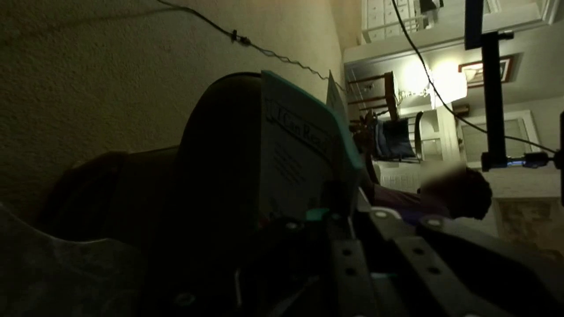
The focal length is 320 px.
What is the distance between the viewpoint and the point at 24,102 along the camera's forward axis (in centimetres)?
78.8

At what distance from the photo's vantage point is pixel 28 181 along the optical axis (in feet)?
2.550

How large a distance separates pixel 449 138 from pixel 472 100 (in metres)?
0.608

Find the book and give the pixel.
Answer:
(295, 154)

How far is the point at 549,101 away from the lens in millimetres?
4043

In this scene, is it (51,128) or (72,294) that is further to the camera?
(51,128)

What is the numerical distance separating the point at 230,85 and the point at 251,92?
0.129ft

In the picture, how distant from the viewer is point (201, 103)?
501mm

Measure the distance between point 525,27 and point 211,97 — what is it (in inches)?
148.65

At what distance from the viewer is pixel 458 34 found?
3.253 meters

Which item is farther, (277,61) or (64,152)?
(277,61)

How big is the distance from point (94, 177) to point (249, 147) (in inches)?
22.96

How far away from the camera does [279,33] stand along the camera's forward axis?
219.4 centimetres

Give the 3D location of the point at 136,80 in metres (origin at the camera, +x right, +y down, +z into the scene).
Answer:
(-0.500, -0.272, 1.094)

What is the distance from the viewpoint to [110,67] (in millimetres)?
1010

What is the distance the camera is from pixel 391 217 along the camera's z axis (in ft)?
0.417

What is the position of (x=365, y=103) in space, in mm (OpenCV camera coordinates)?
(933, -655, 3720)
